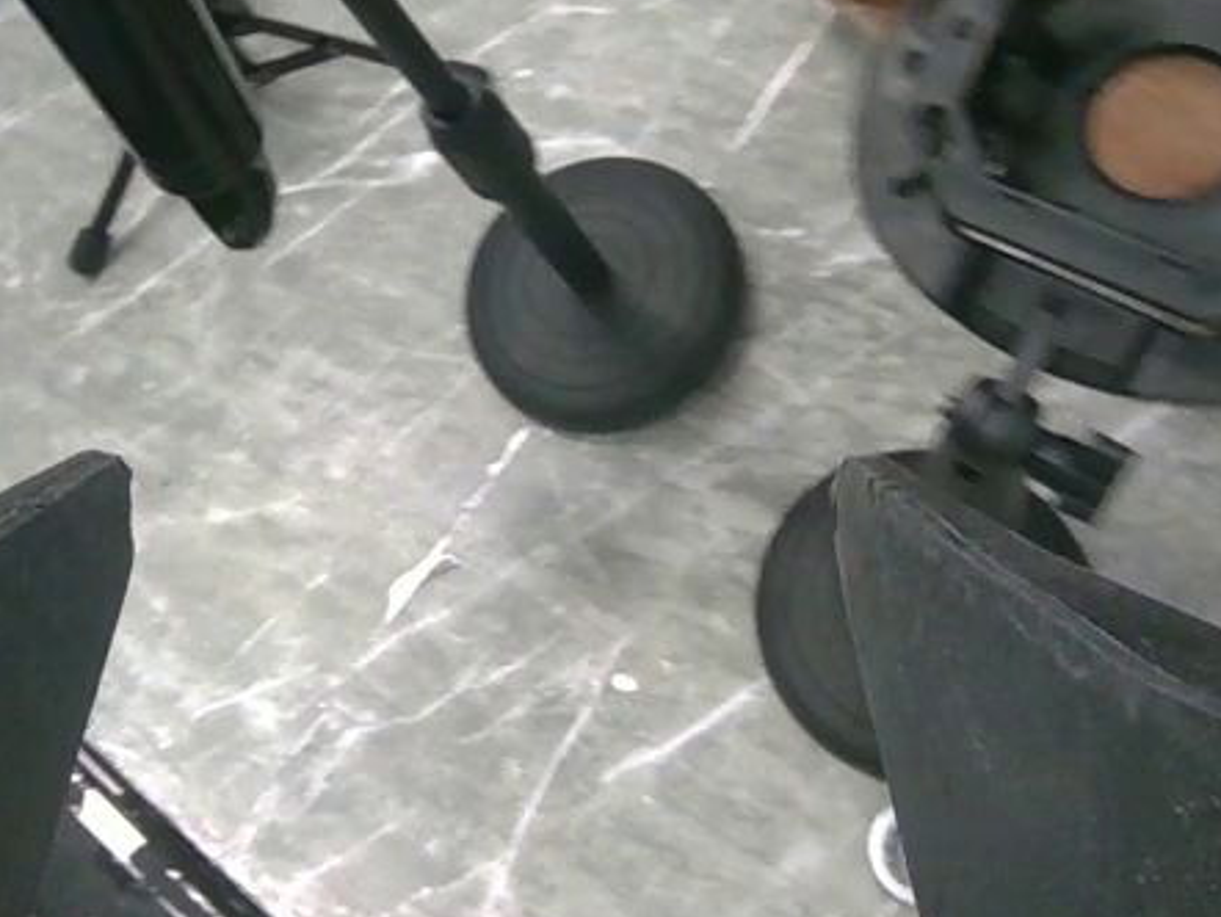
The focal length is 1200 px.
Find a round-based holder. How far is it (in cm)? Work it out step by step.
Location: (609, 360)
Edge pixels: (500, 393), (713, 204)
Size in pixels = √((713 - 500)² + (393 - 204)²) = 285 px
Actual size ≈ 10.8 cm
Depth = focal length · actual size / size in pixels = 1200 · 10.8 / 285 = 45.5 cm
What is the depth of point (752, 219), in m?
0.475
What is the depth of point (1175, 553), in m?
0.391
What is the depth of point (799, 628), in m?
0.395
